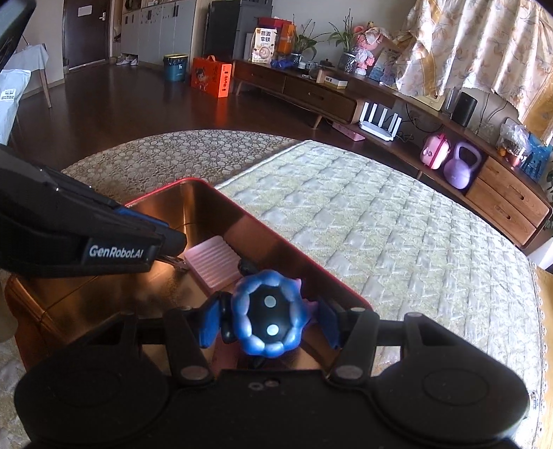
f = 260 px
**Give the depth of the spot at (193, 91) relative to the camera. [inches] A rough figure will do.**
It's 82 inches away.

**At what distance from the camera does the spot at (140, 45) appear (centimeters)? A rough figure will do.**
Maybe 273 centimeters.

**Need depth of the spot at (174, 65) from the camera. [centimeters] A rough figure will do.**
217 centimeters from the camera.

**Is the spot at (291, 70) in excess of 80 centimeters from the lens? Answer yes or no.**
Yes.

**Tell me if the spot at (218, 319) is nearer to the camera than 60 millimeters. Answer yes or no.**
No.

